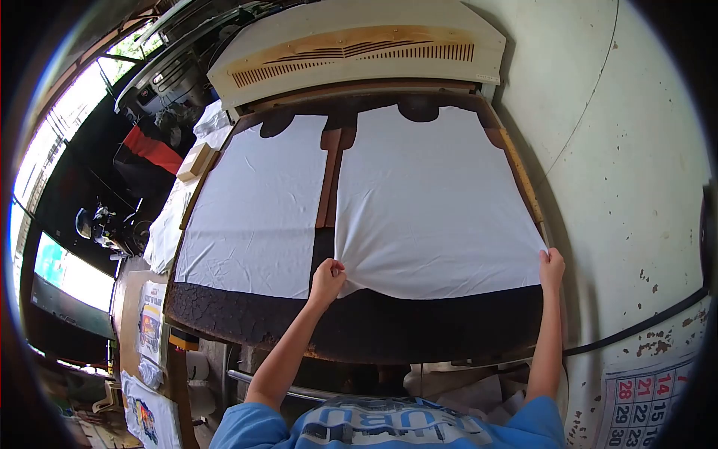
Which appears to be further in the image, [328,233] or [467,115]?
[467,115]

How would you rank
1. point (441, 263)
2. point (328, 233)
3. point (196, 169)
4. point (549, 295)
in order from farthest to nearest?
point (196, 169) → point (328, 233) → point (441, 263) → point (549, 295)

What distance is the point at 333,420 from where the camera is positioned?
0.231m

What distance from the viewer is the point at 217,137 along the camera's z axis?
4.440 ft

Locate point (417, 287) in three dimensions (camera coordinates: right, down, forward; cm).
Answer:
(11.6, 11.1, 50.0)

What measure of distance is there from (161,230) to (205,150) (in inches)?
25.97

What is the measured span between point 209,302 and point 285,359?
395 millimetres

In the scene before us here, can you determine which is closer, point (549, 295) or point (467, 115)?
point (549, 295)

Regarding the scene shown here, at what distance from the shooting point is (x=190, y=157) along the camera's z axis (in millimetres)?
1219

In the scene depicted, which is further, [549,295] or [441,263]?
[441,263]

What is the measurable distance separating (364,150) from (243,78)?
779mm

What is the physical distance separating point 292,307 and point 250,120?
946mm

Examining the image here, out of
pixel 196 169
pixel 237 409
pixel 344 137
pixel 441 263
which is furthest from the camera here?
pixel 196 169

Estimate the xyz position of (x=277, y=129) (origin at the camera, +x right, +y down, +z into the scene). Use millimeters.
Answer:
(-373, -457, 851)

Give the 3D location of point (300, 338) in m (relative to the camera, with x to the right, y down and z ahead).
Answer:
(-0.116, 0.180, 0.370)

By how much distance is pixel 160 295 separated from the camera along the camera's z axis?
2.515 ft

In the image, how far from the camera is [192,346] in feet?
1.957

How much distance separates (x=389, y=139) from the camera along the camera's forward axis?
2.408ft

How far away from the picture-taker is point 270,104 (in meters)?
1.031

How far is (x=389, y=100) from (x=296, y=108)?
0.421m

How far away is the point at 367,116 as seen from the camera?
2.633 feet

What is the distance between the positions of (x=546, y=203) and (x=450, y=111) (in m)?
0.520

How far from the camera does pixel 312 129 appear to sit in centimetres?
80.8
